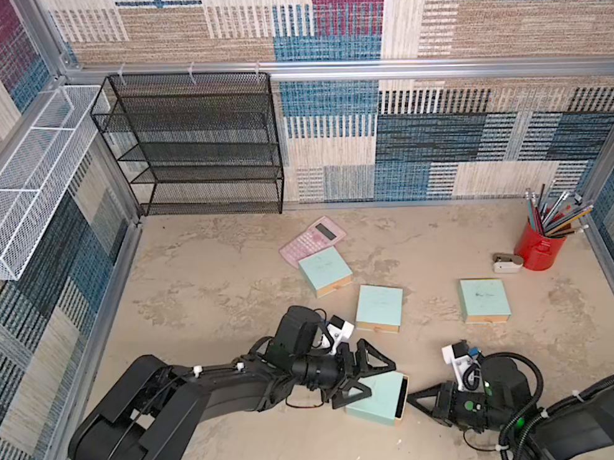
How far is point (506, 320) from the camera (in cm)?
100.4
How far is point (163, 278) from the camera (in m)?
1.098
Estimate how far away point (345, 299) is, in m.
1.050
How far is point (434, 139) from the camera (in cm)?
112.8
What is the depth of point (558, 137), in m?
1.127
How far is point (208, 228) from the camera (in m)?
1.191
